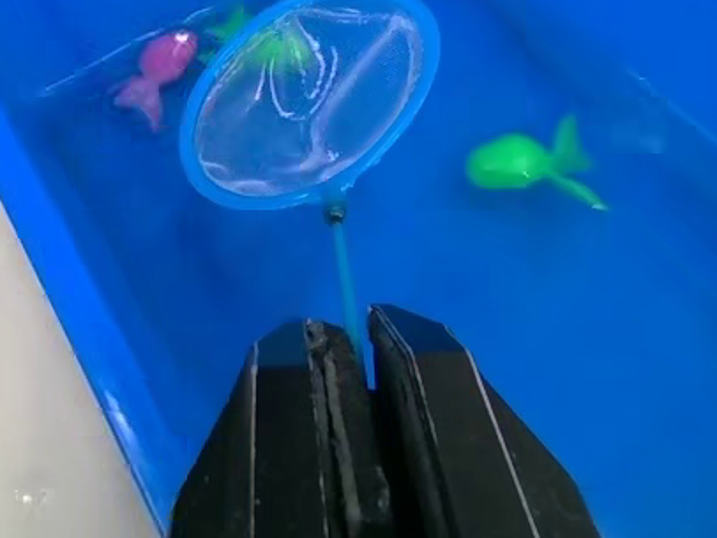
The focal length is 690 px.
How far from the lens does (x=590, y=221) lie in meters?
0.218

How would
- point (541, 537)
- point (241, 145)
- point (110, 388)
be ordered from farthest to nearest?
point (241, 145) > point (110, 388) > point (541, 537)

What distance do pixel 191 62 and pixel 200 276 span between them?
0.084m

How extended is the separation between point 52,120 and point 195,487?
0.216 metres

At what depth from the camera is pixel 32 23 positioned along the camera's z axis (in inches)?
8.70

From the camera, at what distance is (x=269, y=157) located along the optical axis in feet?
0.616

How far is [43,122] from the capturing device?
0.240 metres

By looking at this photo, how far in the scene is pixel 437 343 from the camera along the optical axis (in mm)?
77

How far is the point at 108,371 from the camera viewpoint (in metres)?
0.135

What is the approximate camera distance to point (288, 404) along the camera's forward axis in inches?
2.68

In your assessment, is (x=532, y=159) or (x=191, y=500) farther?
(x=532, y=159)

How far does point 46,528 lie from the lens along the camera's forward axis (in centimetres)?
20.2

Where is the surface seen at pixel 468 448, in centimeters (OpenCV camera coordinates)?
(1.0, 1.7, 6.4)

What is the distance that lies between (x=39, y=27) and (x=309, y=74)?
99 millimetres

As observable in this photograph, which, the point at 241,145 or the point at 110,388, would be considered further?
the point at 241,145

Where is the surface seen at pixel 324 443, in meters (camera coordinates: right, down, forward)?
(-0.003, 0.017, 0.065)

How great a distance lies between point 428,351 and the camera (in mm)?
75

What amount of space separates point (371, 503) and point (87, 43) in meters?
0.222

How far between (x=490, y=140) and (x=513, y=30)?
0.051 m

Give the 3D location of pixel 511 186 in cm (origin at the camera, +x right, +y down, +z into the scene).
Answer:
(4.7, -2.5, 21.9)

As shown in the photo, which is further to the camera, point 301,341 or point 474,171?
point 474,171

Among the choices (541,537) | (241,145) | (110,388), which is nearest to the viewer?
(541,537)
